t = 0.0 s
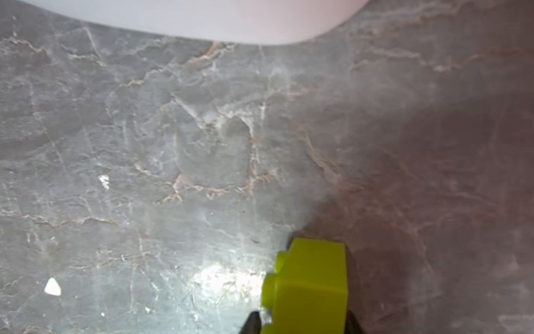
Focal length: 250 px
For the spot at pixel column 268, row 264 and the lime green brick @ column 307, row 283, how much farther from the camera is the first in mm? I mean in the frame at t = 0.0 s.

31 millimeters

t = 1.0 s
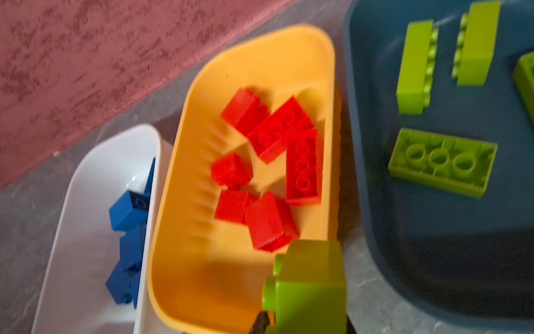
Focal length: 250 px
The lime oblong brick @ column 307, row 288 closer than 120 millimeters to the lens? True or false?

true

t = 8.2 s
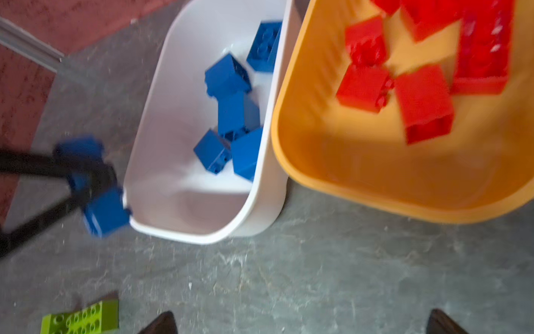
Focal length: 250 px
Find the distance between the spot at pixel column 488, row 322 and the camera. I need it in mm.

138 millimeters

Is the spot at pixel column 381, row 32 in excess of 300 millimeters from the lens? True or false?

false

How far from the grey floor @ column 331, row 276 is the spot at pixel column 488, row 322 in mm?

105 millimeters

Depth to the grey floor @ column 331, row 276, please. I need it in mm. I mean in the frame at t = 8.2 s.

198 millimeters

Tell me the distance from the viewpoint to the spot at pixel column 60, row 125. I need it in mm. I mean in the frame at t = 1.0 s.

561 millimeters

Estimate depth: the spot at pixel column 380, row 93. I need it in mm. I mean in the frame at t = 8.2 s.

203 millimeters

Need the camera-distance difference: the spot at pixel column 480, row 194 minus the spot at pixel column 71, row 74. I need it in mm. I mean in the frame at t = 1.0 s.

-307 millimeters

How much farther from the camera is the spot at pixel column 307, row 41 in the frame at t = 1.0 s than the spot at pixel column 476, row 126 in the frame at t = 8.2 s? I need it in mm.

67 millimeters

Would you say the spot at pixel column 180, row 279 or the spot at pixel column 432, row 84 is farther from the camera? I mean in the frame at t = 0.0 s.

the spot at pixel column 180, row 279

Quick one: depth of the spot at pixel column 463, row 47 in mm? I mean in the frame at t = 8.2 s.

172 millimeters

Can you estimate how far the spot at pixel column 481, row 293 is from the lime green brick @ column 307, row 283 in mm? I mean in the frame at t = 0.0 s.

65 millimeters

